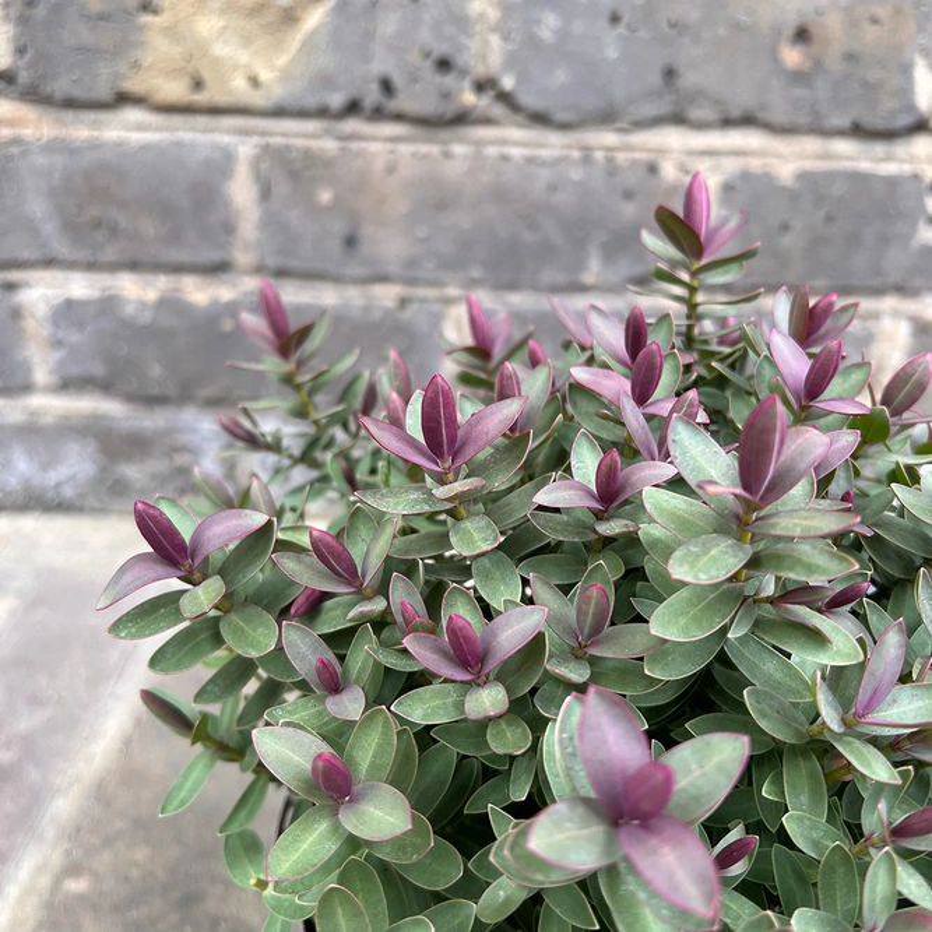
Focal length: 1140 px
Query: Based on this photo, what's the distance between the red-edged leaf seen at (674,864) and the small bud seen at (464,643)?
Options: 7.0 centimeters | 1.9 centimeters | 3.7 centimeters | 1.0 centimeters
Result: 7.0 centimeters
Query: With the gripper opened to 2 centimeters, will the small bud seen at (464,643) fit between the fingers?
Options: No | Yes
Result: Yes
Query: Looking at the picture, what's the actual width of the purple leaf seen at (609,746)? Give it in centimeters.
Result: 1.3 centimeters
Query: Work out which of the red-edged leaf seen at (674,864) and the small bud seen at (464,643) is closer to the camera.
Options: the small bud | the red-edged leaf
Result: the red-edged leaf
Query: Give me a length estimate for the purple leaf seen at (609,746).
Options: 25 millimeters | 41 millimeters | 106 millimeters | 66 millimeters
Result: 25 millimeters
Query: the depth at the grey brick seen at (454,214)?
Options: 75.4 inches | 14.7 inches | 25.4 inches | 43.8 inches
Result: 25.4 inches
